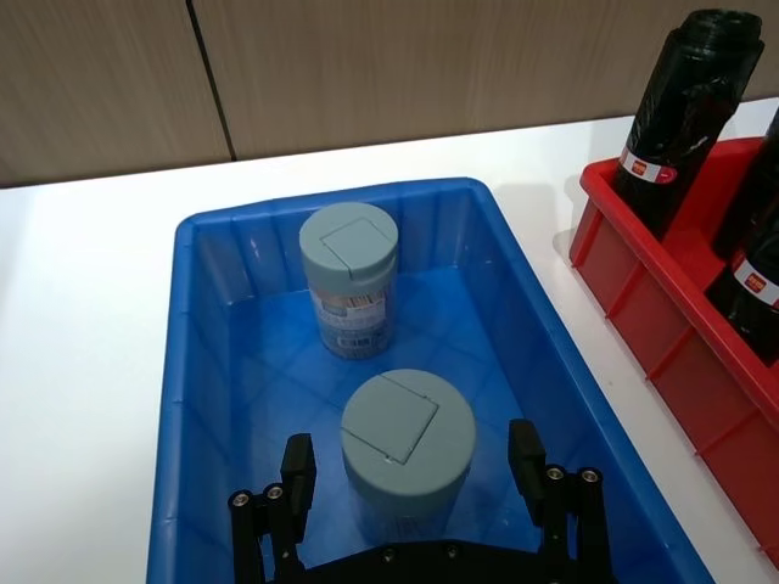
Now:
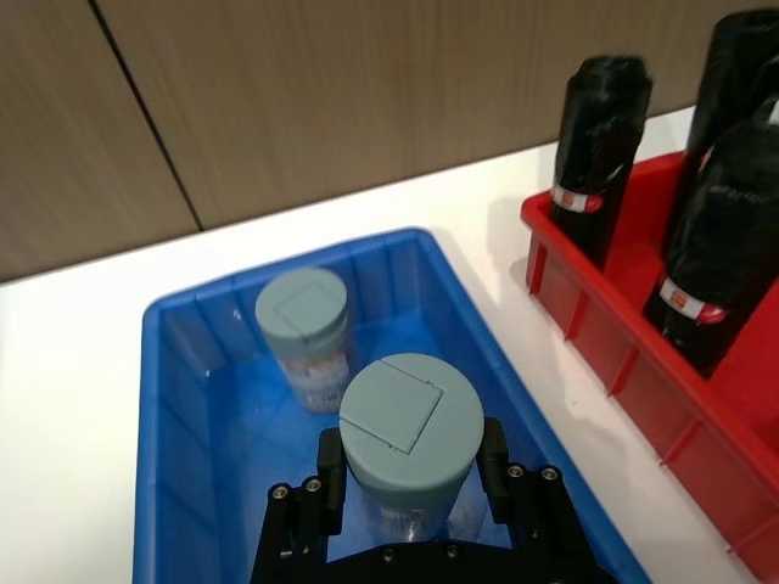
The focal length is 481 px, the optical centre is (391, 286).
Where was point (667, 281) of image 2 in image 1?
[745, 263]
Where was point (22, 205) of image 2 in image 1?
[54, 104]
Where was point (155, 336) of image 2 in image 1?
[187, 251]
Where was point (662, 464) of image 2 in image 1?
[697, 454]
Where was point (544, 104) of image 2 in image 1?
[607, 75]
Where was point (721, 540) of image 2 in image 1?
[751, 538]
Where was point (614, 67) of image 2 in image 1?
[725, 22]
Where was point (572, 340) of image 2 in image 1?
[612, 318]
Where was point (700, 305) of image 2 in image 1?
[777, 292]
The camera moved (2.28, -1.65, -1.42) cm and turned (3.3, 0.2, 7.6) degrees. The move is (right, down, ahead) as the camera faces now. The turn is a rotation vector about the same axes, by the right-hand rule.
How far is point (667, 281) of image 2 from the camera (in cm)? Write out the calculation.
Match in image 1: (745, 263)
Lens distortion: small
Corrected for the turn = (745, 263) rotated by (-3.3, -0.2, -7.6) degrees = (737, 244)
Shift in x = 737 − 667 = 70 px
Pixels from centre = 737 − 391 = 346 px
Depth = (focal length × move right − pixels from centre × move ahead) / shift = (481 × 2.28 − 346 × (-1.42)) / 70 = (1096.68 − (-491.32)) / 70 = 1588 / 70 = 22.7 cm
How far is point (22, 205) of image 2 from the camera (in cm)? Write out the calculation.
Match in image 1: (54, 104)
Lens distortion: small
Corrected for the turn = (54, 104) rotated by (-3.3, -0.2, -7.6) degrees = (38, 180)
Shift in y = 180 − 205 = -25 px
Pixels from centre = 180 − 286 = -106 px
Depth = (focal length × move down − pixels from centre × move ahead) / shift = (481 × (-1.65) − (-106) × (-1.42)) / (-25) = (-793.65 − 150.52) / (-25) = -944.17 / (-25) = 37.8 cm
